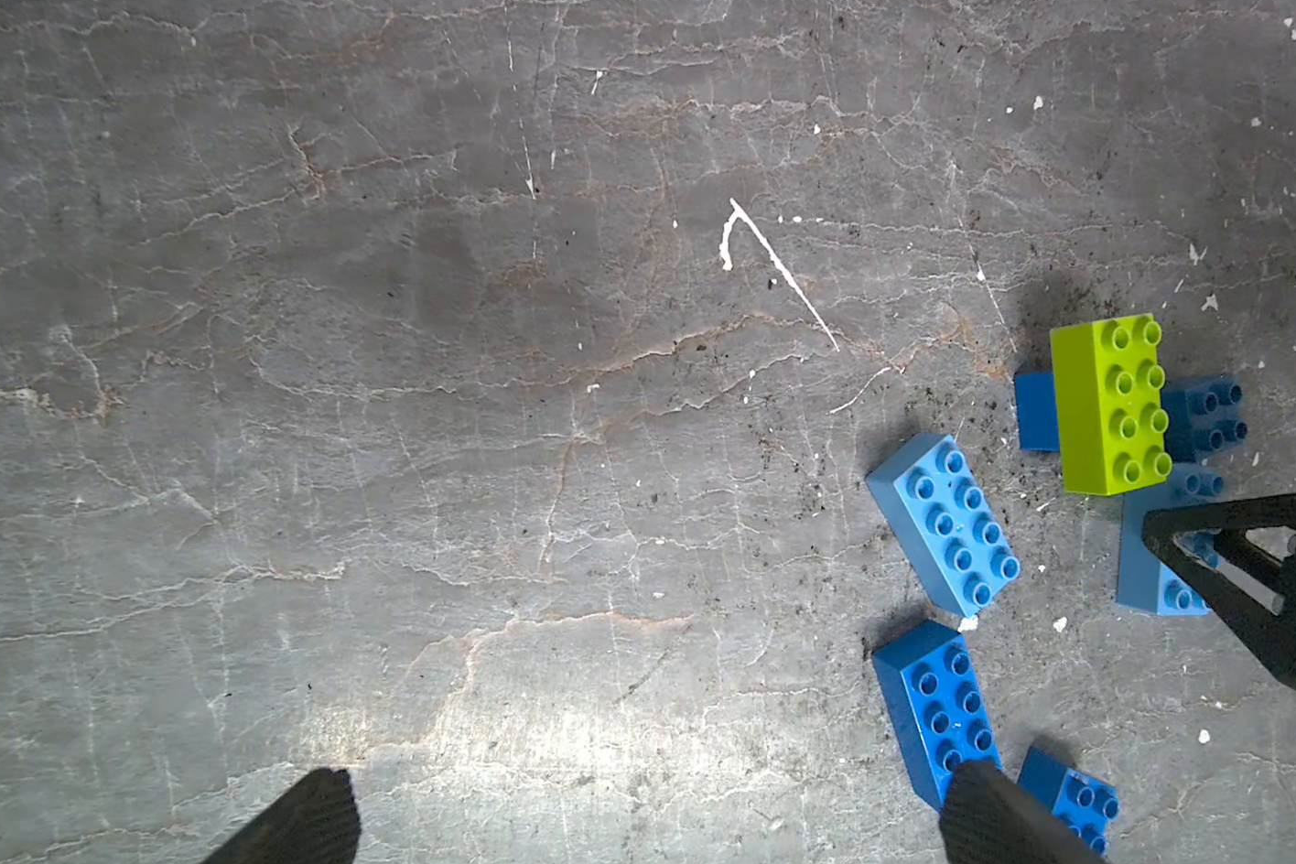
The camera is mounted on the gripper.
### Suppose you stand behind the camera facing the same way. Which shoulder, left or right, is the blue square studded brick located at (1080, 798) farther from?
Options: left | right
left

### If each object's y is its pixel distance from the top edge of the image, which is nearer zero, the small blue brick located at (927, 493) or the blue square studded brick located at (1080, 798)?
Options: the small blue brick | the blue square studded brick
the small blue brick

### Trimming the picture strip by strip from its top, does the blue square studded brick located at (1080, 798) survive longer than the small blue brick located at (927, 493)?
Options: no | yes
yes

